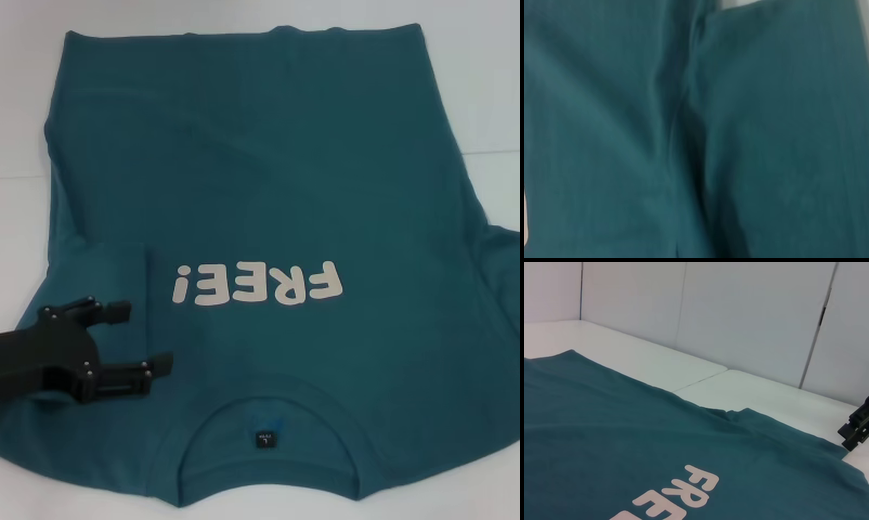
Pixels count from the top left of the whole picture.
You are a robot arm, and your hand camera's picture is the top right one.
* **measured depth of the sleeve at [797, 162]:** 236 mm
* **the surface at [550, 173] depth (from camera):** 345 mm
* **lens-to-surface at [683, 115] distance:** 285 mm
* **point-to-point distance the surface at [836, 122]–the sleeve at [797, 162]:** 25 mm
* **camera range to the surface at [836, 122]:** 229 mm
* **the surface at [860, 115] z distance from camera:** 223 mm
